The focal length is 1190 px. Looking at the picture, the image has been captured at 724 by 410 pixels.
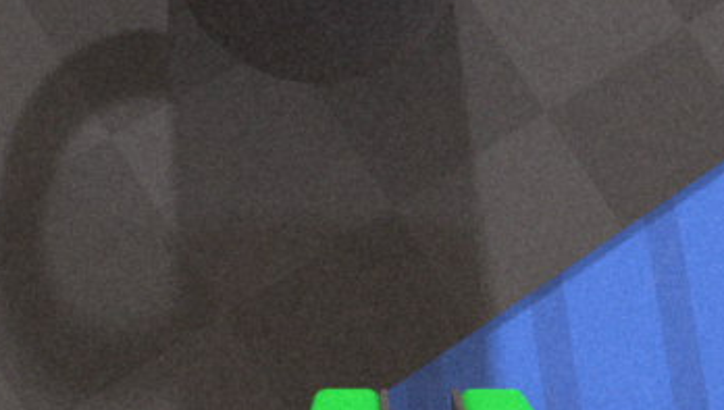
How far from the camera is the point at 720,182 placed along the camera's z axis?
29.7 centimetres

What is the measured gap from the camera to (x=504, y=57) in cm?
28.8

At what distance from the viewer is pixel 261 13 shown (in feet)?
0.804

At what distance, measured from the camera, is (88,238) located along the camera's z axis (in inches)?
9.91

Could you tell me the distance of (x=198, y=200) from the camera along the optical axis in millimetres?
260

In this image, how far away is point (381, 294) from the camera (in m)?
0.265

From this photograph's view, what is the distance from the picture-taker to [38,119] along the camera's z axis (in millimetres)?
255

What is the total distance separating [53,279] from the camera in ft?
0.813

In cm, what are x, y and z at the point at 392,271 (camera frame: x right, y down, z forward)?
(0.7, 1.5, 26.7)

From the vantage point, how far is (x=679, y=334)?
284 mm
